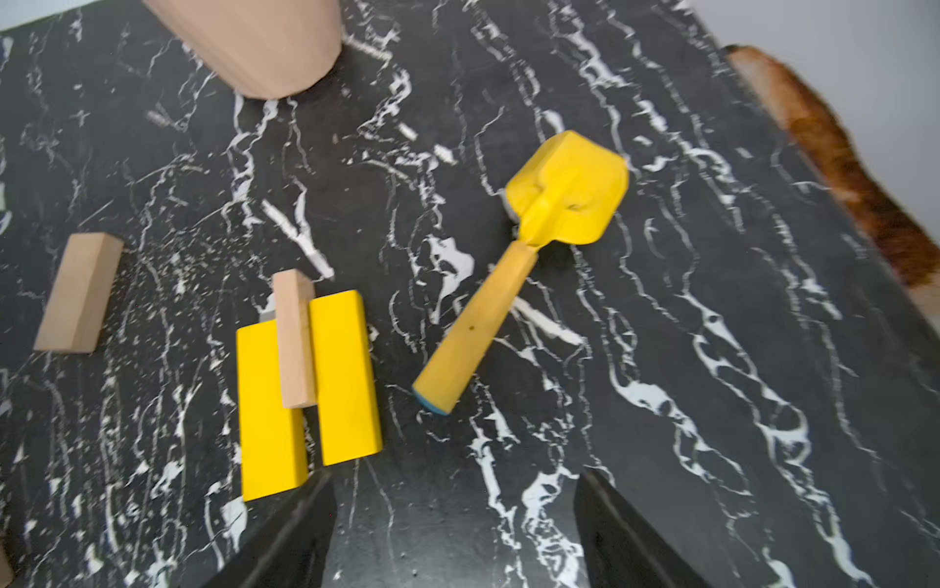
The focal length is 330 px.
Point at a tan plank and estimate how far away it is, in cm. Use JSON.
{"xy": [295, 341], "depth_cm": 19.1}
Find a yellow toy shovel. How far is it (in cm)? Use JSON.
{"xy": [509, 284], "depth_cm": 18.8}
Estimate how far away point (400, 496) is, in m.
0.188
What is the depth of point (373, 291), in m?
0.221
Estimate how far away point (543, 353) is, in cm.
20.4
